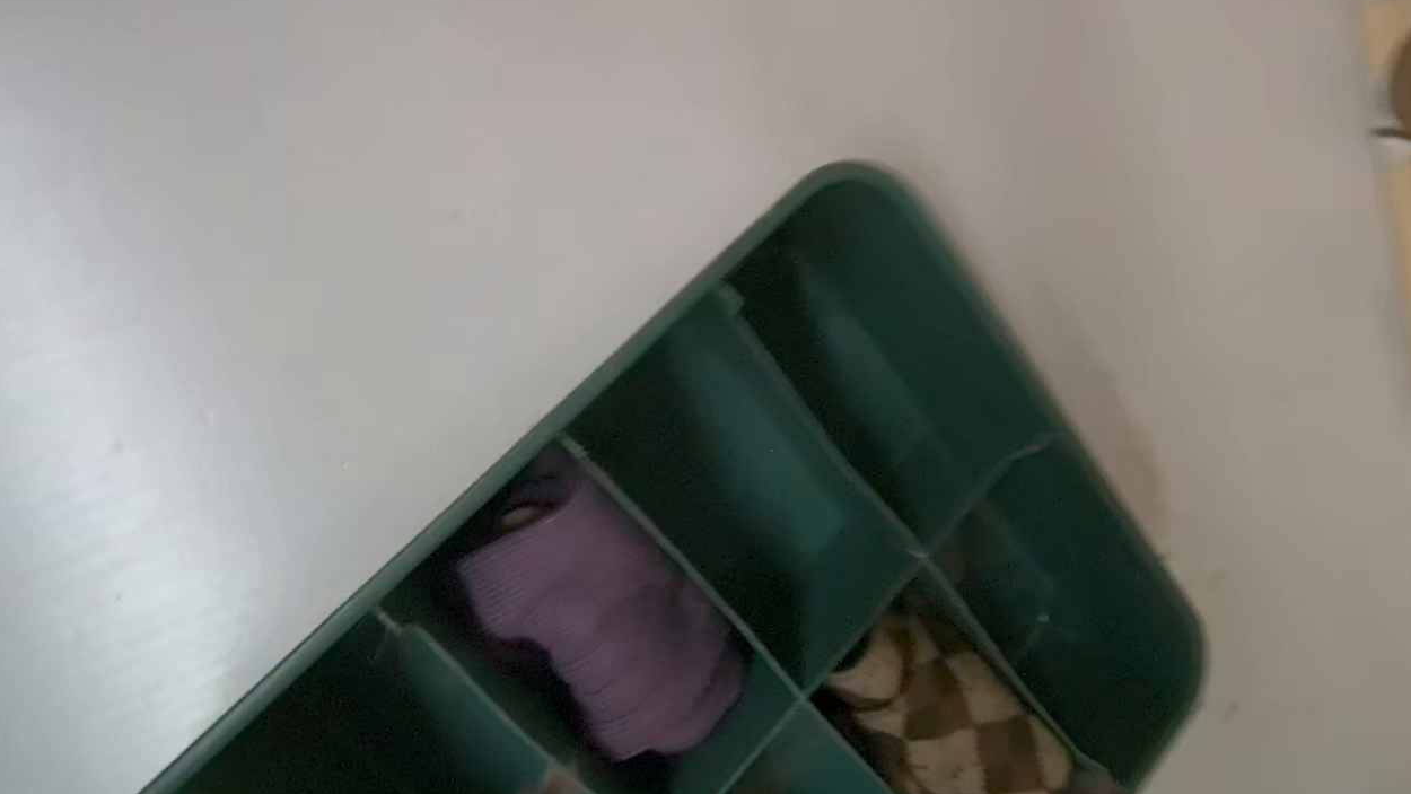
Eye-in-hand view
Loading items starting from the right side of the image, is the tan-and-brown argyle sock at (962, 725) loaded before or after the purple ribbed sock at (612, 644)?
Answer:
Before
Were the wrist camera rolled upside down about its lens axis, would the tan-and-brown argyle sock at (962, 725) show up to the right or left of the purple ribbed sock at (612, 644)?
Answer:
Left
